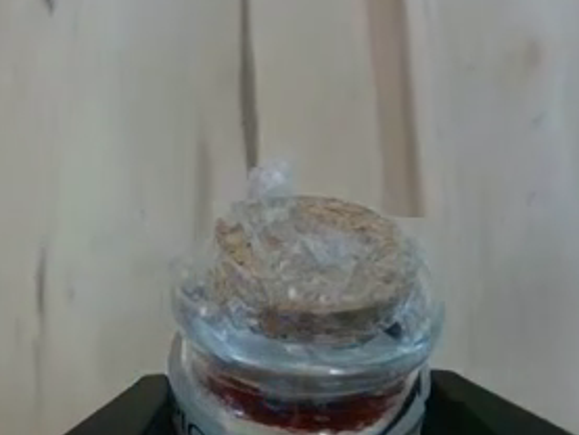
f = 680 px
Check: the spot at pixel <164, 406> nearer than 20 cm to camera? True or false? True
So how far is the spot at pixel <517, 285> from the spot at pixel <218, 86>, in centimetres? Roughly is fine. Roughly 9 cm
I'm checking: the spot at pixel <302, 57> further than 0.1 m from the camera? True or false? True
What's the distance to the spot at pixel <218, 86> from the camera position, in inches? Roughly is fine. Roughly 7 in
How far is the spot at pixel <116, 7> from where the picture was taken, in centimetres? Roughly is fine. Roughly 18 cm
